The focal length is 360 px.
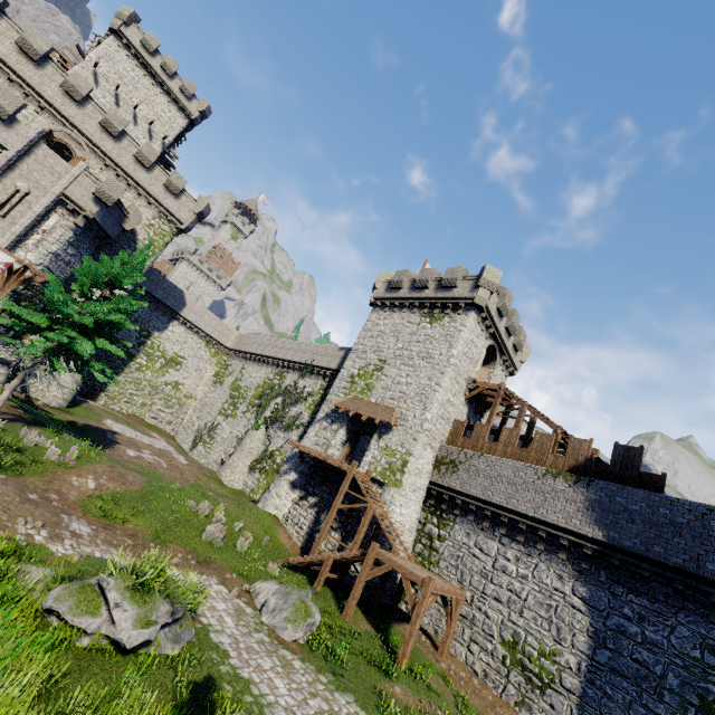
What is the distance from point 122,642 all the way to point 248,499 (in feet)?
80.9

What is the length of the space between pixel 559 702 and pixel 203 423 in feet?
130

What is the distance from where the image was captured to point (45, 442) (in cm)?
1634

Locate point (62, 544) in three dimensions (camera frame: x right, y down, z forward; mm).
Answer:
(-8756, 5545, 10594)

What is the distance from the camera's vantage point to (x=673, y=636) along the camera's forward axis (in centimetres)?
1263

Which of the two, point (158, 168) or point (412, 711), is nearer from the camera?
point (412, 711)

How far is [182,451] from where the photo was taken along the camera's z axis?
121 feet

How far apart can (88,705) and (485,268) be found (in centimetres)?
2740

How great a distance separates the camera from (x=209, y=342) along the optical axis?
4756cm

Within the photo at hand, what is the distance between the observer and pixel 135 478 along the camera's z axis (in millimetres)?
18047

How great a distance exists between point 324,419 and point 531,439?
14757 mm

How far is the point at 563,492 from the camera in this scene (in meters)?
17.2

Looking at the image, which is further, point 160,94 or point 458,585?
point 160,94

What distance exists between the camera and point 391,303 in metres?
31.1

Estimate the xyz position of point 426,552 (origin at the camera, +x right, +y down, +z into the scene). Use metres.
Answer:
(4.09, 11.60, 21.27)

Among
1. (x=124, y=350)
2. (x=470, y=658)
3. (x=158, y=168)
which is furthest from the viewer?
(x=124, y=350)

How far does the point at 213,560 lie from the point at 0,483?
799cm

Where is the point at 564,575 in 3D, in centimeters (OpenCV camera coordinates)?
(918, 967, 1583)

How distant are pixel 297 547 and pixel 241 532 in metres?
4.29

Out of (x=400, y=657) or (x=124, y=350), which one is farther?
(x=124, y=350)

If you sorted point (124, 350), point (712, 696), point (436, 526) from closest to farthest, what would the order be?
1. point (712, 696)
2. point (436, 526)
3. point (124, 350)

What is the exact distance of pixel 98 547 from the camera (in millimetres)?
11562

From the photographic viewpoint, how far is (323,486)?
25391mm
